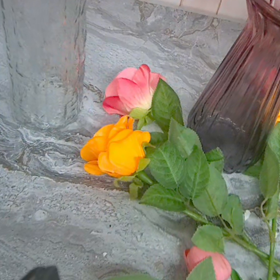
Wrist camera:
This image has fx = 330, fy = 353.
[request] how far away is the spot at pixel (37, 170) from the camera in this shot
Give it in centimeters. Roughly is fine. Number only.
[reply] 37
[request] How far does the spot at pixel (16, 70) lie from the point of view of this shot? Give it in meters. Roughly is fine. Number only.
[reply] 0.33
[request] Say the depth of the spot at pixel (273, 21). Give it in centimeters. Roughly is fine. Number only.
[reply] 24
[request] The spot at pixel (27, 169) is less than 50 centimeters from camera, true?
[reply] Yes
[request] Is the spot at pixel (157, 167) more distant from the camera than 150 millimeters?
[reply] Yes
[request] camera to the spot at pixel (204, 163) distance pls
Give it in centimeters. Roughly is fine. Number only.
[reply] 35
